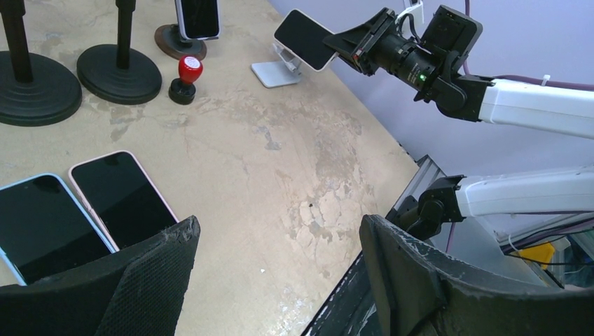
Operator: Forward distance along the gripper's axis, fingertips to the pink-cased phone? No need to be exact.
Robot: 14 centimetres
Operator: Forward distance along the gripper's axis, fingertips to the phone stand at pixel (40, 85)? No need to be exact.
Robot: 25 centimetres
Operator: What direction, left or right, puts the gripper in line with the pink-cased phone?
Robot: left
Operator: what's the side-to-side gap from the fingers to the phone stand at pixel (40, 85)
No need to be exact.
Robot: 32 centimetres left
